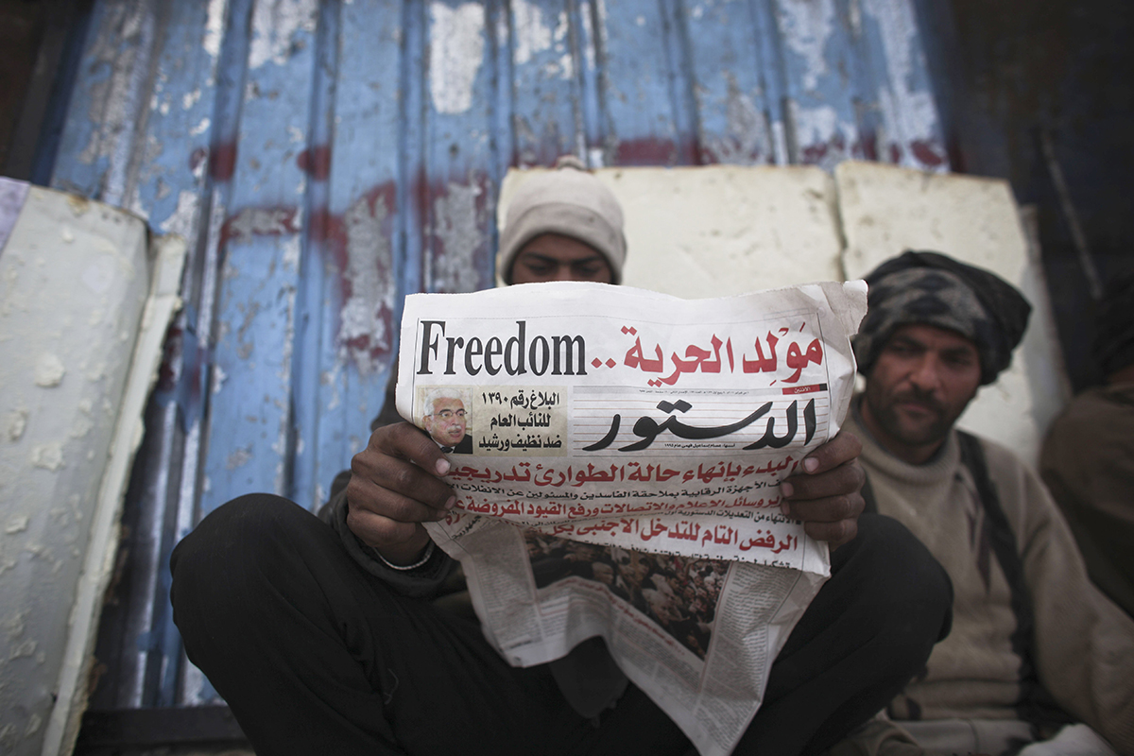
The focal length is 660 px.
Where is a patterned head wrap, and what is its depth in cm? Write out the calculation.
Pixel: (942, 308)
Opposite edges: (867, 297), (1026, 319)
Span in pixels = √((1026 - 867)² + (319 - 297)²) = 161 px
Actual span ≈ 25.0 cm
Depth = focal length · actual span / span in pixels = 660 · 25.0 / 161 = 102.5 cm
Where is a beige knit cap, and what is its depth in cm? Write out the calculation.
Pixel: (563, 215)
Opposite edges: (505, 222), (622, 209)
Span in pixels = √((622 - 505)² + (222 - 209)²) = 118 px
Actual span ≈ 18.2 cm
Depth = focal length · actual span / span in pixels = 660 · 18.2 / 118 = 101.8 cm
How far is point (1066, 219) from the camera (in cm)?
135.4
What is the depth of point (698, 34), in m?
1.308
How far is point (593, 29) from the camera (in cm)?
128.6
